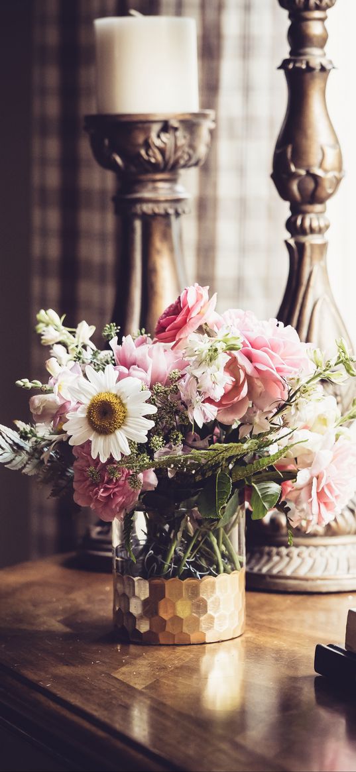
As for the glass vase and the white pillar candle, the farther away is the white pillar candle.
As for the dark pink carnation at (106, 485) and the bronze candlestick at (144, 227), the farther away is the bronze candlestick.
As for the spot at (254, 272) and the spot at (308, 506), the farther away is the spot at (254, 272).
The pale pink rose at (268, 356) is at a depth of 0.94 m.
